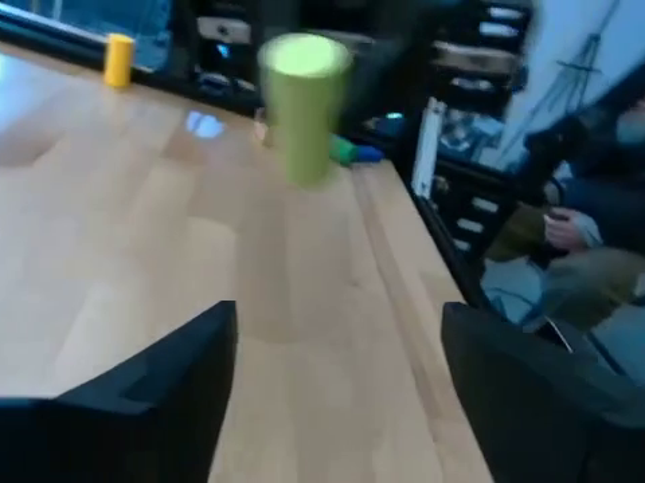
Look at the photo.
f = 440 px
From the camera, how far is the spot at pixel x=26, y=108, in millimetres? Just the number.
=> 423
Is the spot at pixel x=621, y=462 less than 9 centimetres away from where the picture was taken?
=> Yes
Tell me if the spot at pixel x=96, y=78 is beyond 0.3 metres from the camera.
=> Yes
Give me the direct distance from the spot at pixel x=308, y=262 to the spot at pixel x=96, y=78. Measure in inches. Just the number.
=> 15.6
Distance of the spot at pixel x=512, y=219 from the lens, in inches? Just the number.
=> 30.1
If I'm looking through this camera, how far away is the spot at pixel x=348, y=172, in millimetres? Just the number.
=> 594
